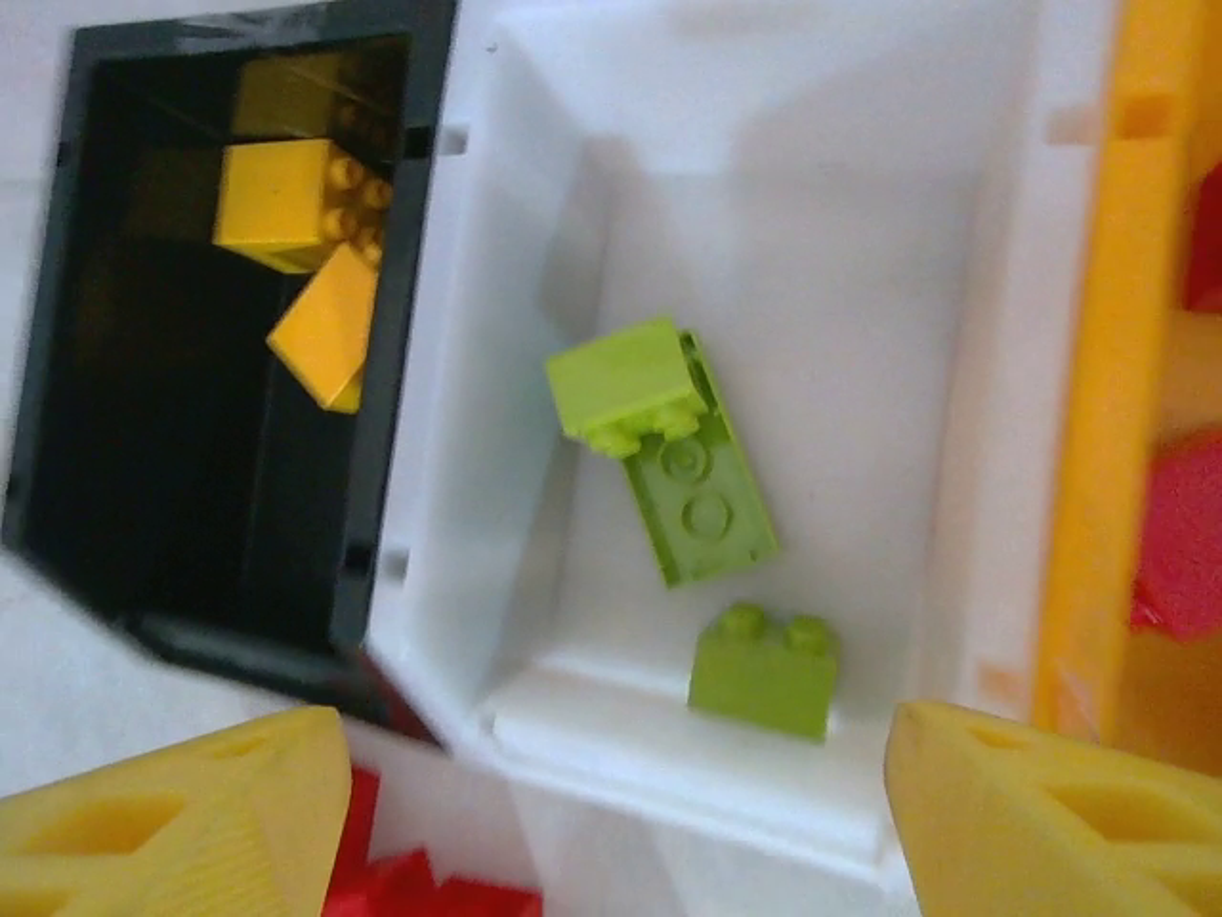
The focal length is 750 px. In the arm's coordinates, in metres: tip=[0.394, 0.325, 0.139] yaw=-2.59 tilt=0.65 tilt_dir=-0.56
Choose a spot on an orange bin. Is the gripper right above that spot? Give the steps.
Orange bin: pixel (1098, 383)
Where the gripper would land: (734, 651)
Gap right in the image ≈ 0.066 m
Gap up in the image ≈ 0.048 m
Image right, in the arm's axes = (cos(yaw), sin(yaw)) = (cos(-2.59), sin(-2.59)) = (-0.852, -0.524)
Image up, in the arm's axes = (-sin(yaw), cos(yaw)) = (0.524, -0.852)
Move = gap right · image right + gap up · image up = 0.066 · (-0.852, -0.524) + 0.048 · (0.524, -0.852) = (-0.031, -0.075) m
New position = tip + move = (0.394, 0.325) + (-0.031, -0.075) = (0.363, 0.250) m
Distance to move = √((-0.031)² + (-0.075)²) = 0.081 m
Lined up (within 0.02 m)? 0.081 ≥ 0.02, so no
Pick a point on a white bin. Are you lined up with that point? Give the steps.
White bin: pixel (860, 230)
Where the gripper would land: (734, 651)
Gap right in the image ≈ 0.033 m
Gap up in the image ≈ 0.108 m
Image right, in the arm's axes = (cos(yaw), sin(yaw)) = (cos(-2.59), sin(-2.59)) = (-0.852, -0.524)
Image up, in the arm's axes = (-sin(yaw), cos(yaw)) = (0.524, -0.852)
Move = gap right · image right + gap up · image up = 0.033 · (-0.852, -0.524) + 0.108 · (0.524, -0.852) = (0.028, -0.109) m
New position = tip + move = (0.394, 0.325) + (0.028, -0.109) = (0.422, 0.216) m
Distance to move = √(0.028² + (-0.109)²) = 0.113 m
Lined up (within 0.02 m)? 0.113 ≥ 0.02, so no
